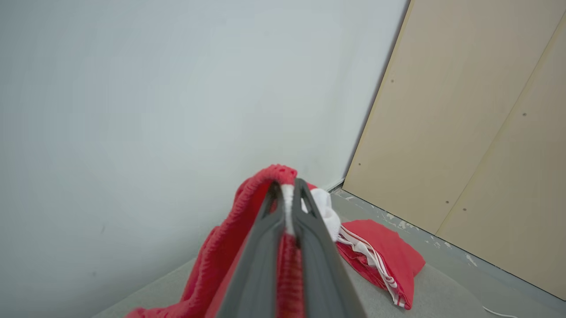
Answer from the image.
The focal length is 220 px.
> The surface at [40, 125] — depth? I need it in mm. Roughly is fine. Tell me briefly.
It's roughly 261 mm from the lens.
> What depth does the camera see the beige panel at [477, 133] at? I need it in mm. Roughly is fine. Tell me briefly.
Roughly 773 mm.
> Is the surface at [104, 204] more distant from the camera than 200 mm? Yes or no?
Yes
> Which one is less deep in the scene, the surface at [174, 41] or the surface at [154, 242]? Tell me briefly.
The surface at [174, 41] is closer.
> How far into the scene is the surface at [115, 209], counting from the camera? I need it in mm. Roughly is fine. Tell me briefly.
About 369 mm.
